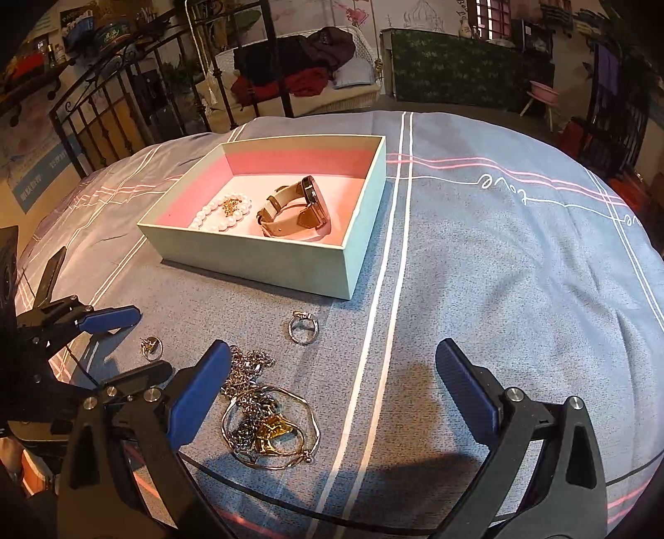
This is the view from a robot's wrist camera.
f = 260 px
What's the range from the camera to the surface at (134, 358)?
It's about 147 mm away.
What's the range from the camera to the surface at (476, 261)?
It's about 167 mm away.
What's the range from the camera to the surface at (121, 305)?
It's about 185 mm away.
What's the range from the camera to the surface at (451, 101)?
It's about 1846 mm away.
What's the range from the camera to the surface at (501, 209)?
It's about 198 mm away.
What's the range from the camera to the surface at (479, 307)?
It's about 143 mm away.
